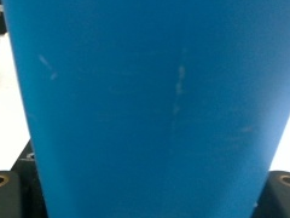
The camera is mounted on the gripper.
Depth-wise, the surface at column 73, row 83 or the surface at column 8, row 67: which comes first? Answer in a sentence.
Between the surface at column 73, row 83 and the surface at column 8, row 67, the one that comes first in depth is the surface at column 73, row 83.

Are the camera and the bottle at column 167, row 96 separated by more than 80 mm? (yes/no)
no

70 mm — is the surface at column 31, row 85 closer than that to the camera? (yes/no)
yes

How much more remote from the camera is the surface at column 285, row 209 than the surface at column 149, row 8? Answer in a sentence.
How much farther the surface at column 285, row 209 is than the surface at column 149, row 8 from the camera: 32 mm.

Report the depth value at the surface at column 173, row 152. Answer in a sentence.
The camera's distance to the surface at column 173, row 152 comes out to 47 mm.

